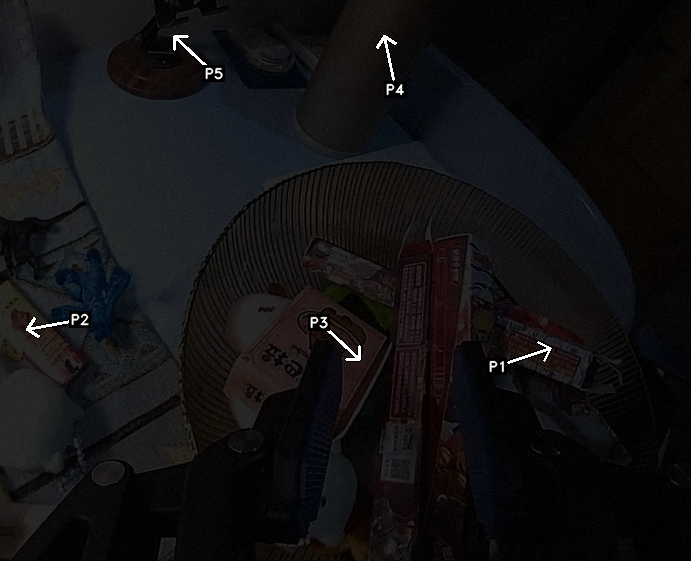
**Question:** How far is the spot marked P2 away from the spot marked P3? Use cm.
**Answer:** ~16.3 centimetres

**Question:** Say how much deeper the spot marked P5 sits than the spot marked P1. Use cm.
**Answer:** ~17.3 centimetres

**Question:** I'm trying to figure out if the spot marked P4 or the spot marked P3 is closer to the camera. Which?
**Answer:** The spot marked P3

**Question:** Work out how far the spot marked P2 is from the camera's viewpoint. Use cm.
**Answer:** ~18.9 centimetres

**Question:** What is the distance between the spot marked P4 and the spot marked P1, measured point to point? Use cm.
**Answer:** ~23.0 centimetres

